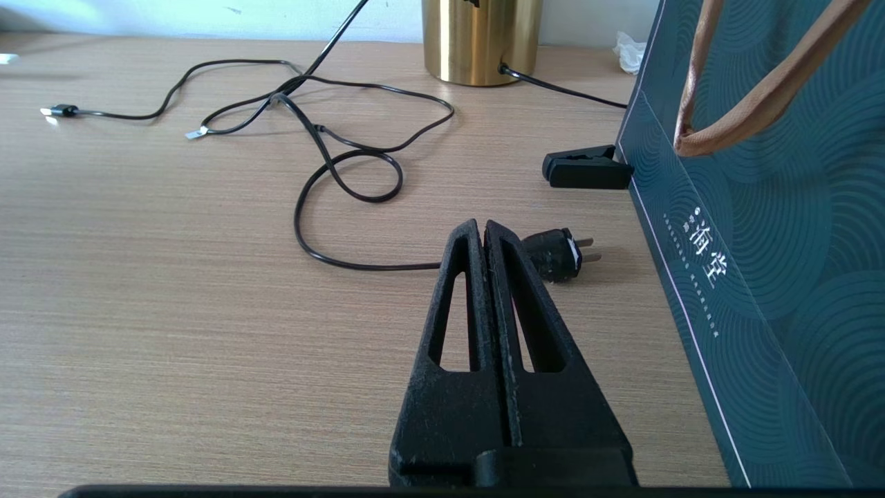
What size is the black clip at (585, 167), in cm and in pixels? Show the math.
Physical size ≈ 6.6 cm
Edges: (543, 167), (632, 167)
Apparent size = 632 − 543 = 89 px
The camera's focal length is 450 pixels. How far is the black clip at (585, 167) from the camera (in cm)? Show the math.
Depth = focal length × physical size / apparent size = 450 × 6.6 / 89 = 33.4 cm
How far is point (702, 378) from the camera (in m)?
0.219
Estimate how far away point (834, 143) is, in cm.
15.1
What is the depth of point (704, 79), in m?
0.233
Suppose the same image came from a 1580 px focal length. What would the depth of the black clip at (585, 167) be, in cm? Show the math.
Depth = focal length × physical size / apparent size = 1580 × 6.6 / 89 = 117.2 cm
